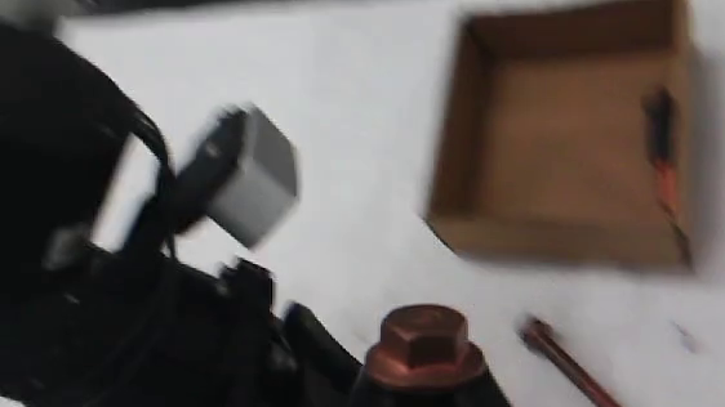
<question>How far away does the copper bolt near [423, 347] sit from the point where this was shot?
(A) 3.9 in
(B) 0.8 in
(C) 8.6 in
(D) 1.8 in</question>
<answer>(A) 3.9 in</answer>
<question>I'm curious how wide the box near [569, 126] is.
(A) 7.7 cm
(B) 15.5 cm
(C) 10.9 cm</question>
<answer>(B) 15.5 cm</answer>
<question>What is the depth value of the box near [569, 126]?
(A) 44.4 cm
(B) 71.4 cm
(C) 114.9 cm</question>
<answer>(A) 44.4 cm</answer>
